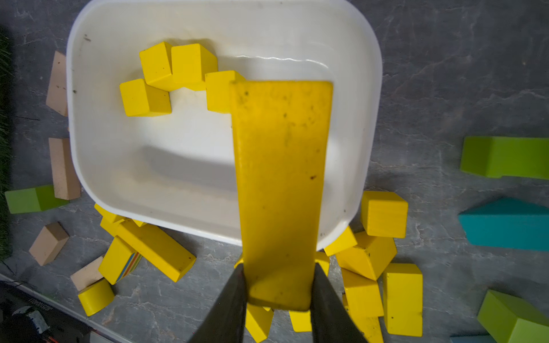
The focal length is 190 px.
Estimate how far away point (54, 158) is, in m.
0.247
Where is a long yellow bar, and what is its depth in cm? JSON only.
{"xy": [281, 112], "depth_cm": 5.6}
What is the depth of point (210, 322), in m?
0.063
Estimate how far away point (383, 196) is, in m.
0.167
